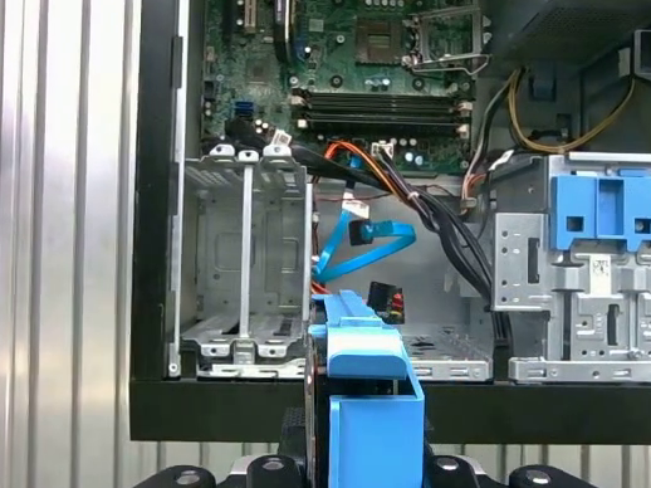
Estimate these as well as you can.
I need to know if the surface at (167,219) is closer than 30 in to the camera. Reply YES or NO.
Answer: YES
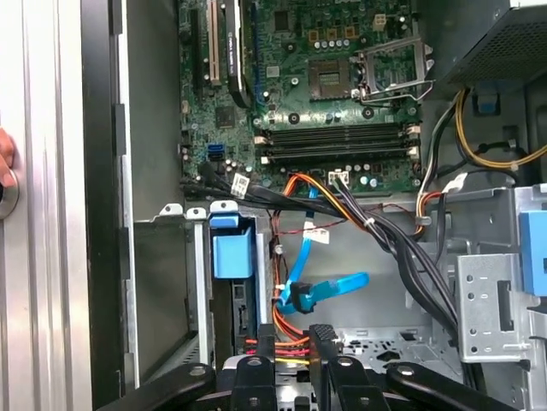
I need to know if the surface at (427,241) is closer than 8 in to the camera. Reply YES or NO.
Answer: NO
